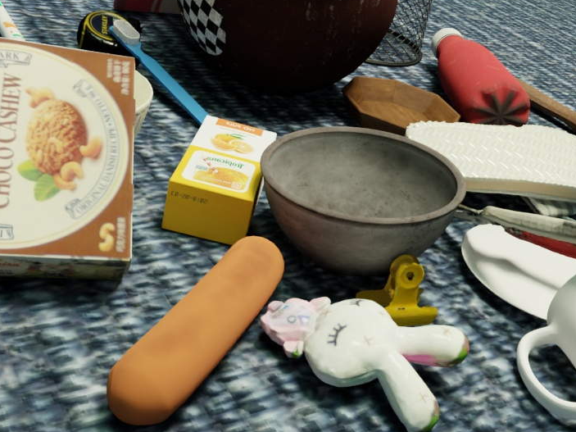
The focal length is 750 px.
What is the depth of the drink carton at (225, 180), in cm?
57.1
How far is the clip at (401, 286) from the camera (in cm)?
50.3
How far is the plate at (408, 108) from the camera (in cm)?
79.6
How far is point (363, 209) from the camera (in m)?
0.511
